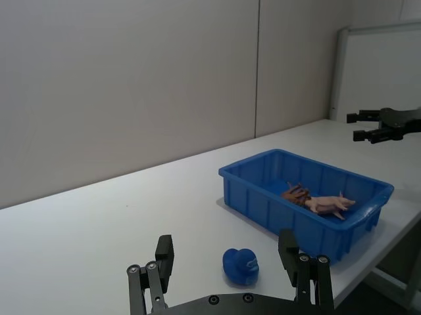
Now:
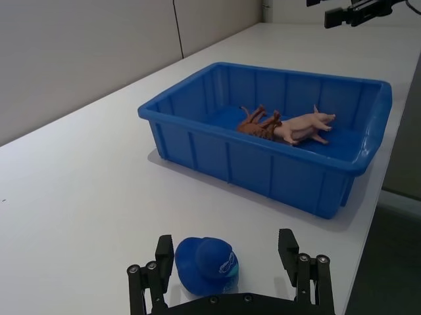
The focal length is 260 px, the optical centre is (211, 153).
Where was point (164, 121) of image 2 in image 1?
[233, 180]
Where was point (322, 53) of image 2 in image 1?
[370, 154]
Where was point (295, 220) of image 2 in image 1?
hidden
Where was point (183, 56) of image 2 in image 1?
[255, 136]
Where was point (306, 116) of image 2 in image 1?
[332, 197]
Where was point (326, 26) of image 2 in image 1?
[354, 140]
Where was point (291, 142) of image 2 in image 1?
[314, 211]
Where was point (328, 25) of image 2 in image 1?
[355, 139]
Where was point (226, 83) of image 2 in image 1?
[280, 164]
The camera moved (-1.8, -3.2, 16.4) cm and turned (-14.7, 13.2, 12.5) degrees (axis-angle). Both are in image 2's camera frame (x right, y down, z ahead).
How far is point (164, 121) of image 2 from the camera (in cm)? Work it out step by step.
In image 1: (233, 180)
Lens distortion: small
Corrected for the turn = (233, 180) rotated by (14.7, -13.2, -12.5) degrees = (171, 114)
Disparity in x = 171 − 164 = 7 px, too small to triangulate
Depth ≈ 27.6 cm
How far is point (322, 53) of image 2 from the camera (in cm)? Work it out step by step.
In image 1: (370, 154)
Lens distortion: small
Corrected for the turn = (370, 154) rotated by (14.7, -13.2, -12.5) degrees = (292, 63)
Disparity in x = 292 − 322 = -30 px
Pixels from centre = 292 − 211 = 81 px
Depth = (focal length × move right − pixels from centre × move ahead) / disparity = (260 × (-1.8) − 81 × 16.4) / (-30) = (-468 − 1328.4) / (-30) = -1796.4 / (-30) = 59.9 cm
